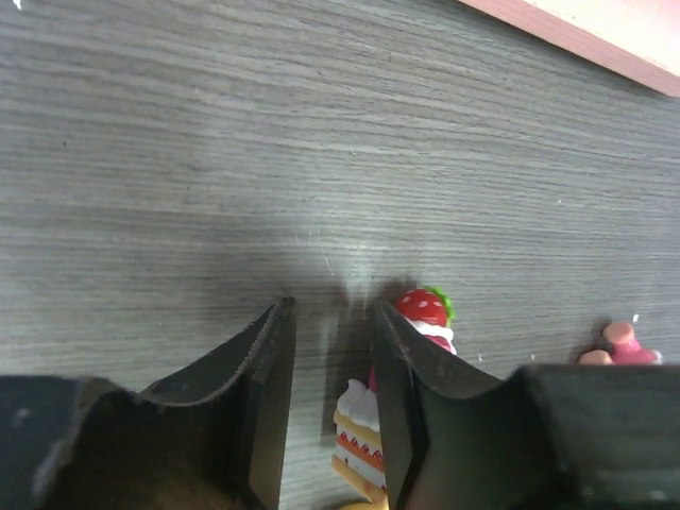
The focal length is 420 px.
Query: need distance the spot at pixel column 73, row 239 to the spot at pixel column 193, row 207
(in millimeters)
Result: 36 millimeters
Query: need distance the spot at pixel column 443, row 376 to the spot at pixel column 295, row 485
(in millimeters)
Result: 116 millimeters
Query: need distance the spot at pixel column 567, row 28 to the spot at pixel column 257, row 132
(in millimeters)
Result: 125 millimeters
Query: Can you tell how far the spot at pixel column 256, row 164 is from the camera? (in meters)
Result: 0.143 meters
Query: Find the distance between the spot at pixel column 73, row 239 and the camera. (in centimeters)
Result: 12.4 centimeters
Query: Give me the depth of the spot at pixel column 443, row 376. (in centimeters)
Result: 7.8 centimeters
